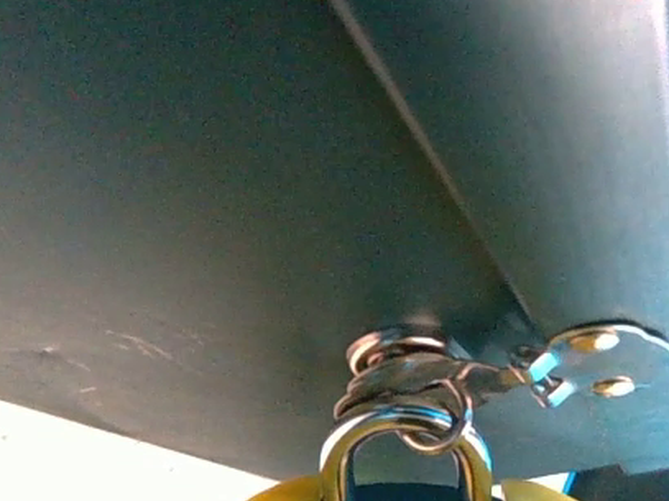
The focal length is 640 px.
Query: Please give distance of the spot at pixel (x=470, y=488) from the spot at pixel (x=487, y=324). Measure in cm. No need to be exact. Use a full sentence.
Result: Going straight from the spot at pixel (x=470, y=488) to the spot at pixel (x=487, y=324) covers 2 cm.
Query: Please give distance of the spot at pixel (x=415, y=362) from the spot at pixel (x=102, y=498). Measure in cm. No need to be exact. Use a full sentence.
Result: Going straight from the spot at pixel (x=415, y=362) to the spot at pixel (x=102, y=498) covers 15 cm.
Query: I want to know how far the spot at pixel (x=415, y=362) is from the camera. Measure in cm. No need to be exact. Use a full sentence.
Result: From the viewpoint of this photo, the spot at pixel (x=415, y=362) is 8 cm away.
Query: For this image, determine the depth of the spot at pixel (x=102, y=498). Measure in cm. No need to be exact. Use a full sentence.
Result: In this image, the depth of the spot at pixel (x=102, y=498) is roughly 20 cm.
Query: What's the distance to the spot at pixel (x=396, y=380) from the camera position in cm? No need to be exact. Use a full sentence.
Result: The spot at pixel (x=396, y=380) lies at roughly 8 cm from the camera.
